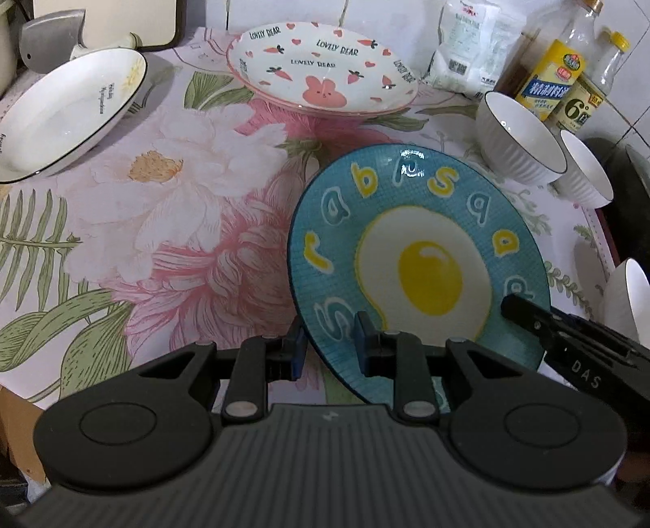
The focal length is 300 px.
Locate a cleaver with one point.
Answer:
(45, 41)

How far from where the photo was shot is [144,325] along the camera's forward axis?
6.10 inches

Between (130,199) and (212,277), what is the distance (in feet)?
0.30

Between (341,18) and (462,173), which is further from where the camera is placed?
(341,18)

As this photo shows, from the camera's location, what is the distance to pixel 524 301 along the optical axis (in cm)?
17.0

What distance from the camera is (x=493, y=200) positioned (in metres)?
0.23

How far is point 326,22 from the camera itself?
12.50 inches

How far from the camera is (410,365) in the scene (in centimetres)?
8.0

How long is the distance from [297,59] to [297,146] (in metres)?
0.14

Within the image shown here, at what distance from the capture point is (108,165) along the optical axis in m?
0.20

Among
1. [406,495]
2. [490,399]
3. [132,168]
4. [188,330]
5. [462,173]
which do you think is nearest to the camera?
[406,495]

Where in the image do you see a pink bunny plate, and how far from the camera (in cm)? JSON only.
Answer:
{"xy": [325, 73], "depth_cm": 29.4}

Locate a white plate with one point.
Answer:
(69,114)

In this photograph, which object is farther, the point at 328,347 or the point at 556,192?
the point at 556,192

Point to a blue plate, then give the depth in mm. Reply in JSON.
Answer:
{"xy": [427, 228], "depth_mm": 222}

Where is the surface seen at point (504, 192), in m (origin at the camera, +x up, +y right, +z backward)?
(0.062, 0.188, -0.281)

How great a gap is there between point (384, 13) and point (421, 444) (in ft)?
1.41

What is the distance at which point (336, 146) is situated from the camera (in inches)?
9.88

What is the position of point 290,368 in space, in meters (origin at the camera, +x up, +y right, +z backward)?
(-0.039, -0.013, -0.096)

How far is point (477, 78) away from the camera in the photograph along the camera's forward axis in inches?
12.55

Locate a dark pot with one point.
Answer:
(626, 195)

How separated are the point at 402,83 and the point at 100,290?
33.9cm
